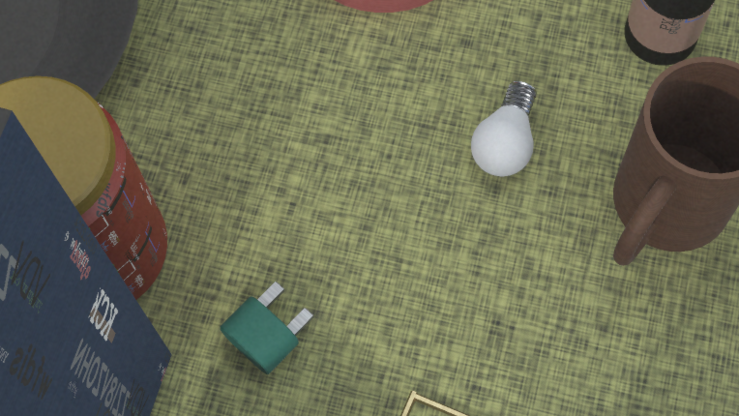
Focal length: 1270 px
Operator: From the camera's point of view, which is nearer: the bulb @ <506, 133> or the spot at <33, 104>? Tell me briefly.
Robot: The spot at <33, 104> is closer.
Operator: Estimate depth: the spot at <624, 213>. Report lengths in mm. Tell me briefly.
Robot: That's 696 mm.
Operator: Under 900 mm from the camera, the charger @ <263, 330>?
Robot: yes
Operator: how far is the bulb @ <506, 133> from the charger @ <263, 330> in real life
Report lengths in mm. Tell me briefly.
Robot: It's about 169 mm.
